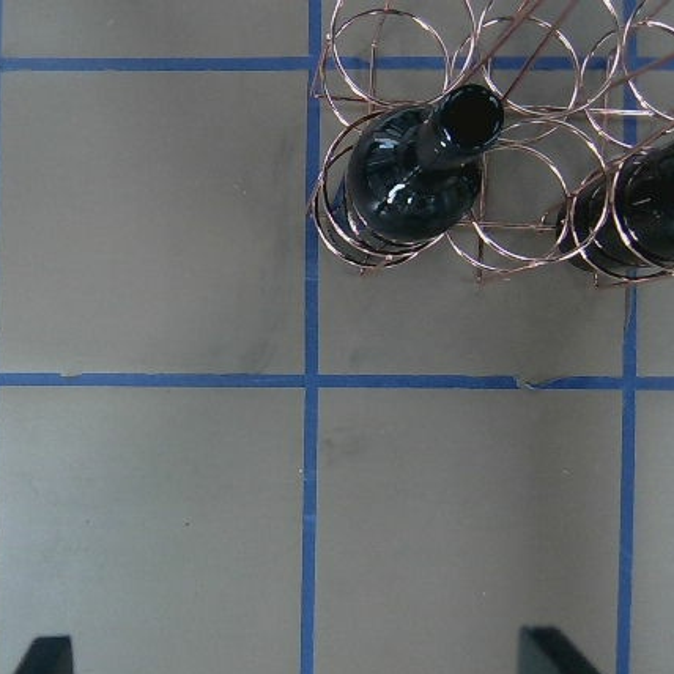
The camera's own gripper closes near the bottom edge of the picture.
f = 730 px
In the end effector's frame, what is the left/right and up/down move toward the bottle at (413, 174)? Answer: right by 74 millimetres, then up by 140 millimetres
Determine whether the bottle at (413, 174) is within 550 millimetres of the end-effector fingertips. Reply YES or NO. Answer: YES
